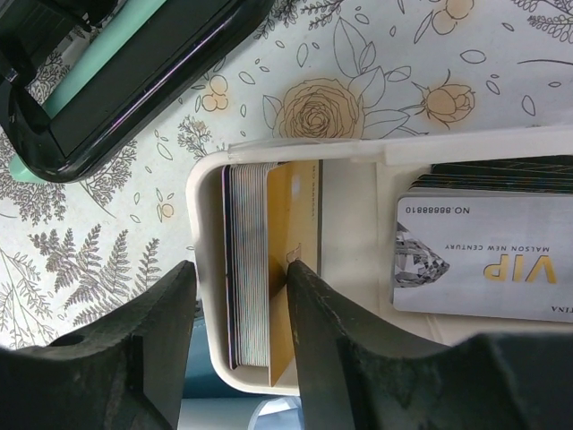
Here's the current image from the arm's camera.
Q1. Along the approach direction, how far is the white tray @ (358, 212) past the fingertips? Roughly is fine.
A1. Around 4 cm

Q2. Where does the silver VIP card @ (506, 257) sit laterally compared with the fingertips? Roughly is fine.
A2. Right by 11 cm

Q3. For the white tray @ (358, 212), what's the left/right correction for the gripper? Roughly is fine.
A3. Right by 6 cm

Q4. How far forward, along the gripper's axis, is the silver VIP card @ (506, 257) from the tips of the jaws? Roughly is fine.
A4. Around 1 cm

